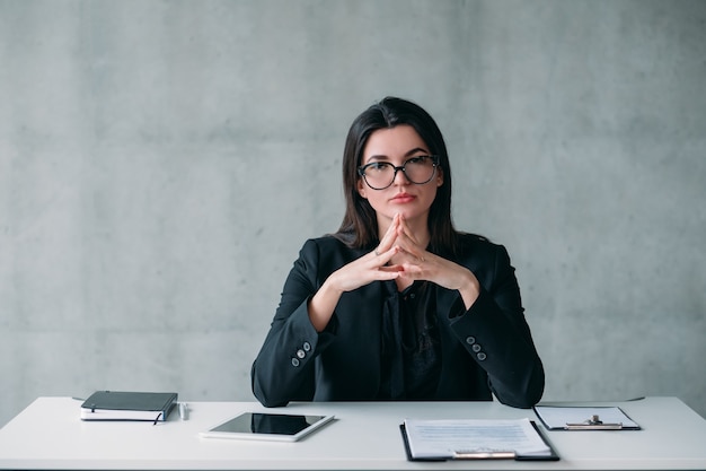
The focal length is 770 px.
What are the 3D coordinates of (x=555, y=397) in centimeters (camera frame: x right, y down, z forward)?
(102, 82, 392)

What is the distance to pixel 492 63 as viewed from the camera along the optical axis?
3834mm

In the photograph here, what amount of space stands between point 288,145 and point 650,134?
70.9 inches

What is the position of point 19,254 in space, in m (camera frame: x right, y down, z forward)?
(-1.68, 0.10, 3.90)

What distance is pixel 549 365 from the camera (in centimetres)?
393

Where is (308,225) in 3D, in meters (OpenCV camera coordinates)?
(-0.22, -0.05, 3.89)

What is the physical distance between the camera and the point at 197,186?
12.7 ft

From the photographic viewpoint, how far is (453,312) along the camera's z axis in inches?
86.2

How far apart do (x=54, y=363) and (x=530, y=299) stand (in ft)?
8.02

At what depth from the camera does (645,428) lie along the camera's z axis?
1917 mm

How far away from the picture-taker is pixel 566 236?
12.7 feet

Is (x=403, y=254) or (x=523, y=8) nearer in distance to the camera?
(x=403, y=254)

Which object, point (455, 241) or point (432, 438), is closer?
point (432, 438)

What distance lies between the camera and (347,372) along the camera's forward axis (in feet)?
7.64

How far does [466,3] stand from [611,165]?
1.08m

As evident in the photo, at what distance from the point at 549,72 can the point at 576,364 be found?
1466 mm

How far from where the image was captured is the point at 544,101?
3840 millimetres

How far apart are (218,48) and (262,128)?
45 centimetres

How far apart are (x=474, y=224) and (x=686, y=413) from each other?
6.32 ft

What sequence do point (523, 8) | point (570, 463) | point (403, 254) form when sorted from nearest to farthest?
1. point (570, 463)
2. point (403, 254)
3. point (523, 8)

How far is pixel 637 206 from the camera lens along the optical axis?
3861 millimetres

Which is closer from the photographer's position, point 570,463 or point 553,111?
point 570,463

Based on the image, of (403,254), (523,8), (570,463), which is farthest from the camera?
(523,8)
